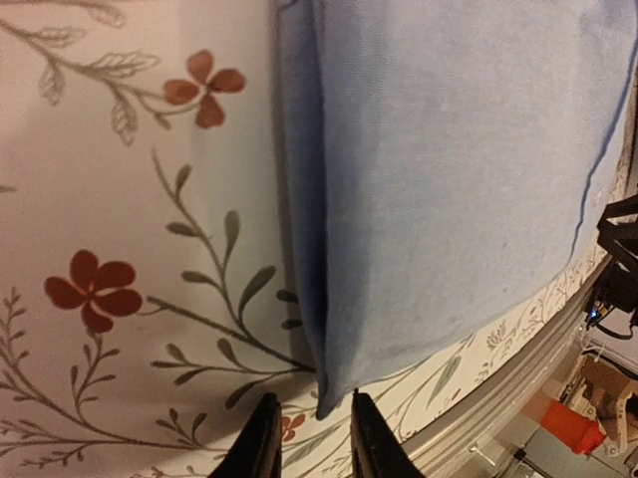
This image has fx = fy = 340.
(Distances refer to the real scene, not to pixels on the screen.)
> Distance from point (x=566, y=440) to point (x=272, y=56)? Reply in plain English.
roughly 961 mm
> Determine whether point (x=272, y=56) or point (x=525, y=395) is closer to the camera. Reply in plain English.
Point (x=272, y=56) is the nearer one.
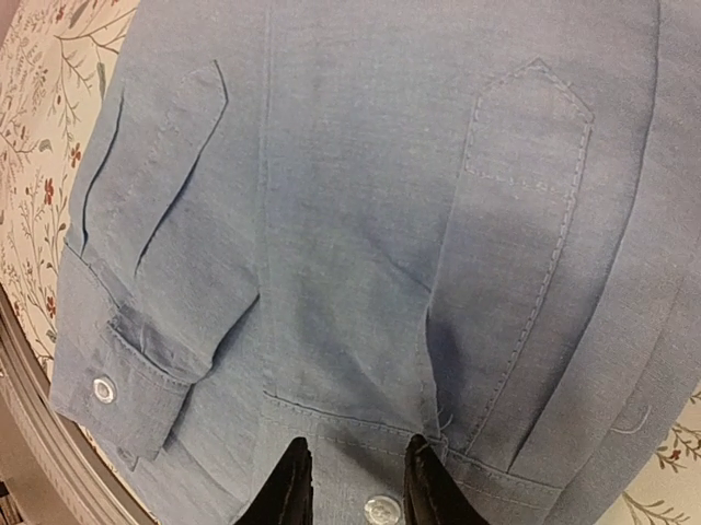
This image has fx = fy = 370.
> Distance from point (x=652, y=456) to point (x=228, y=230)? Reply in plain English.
roughly 153 mm
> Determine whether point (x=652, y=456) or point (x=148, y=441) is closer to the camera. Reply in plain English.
Point (x=652, y=456) is the nearer one.
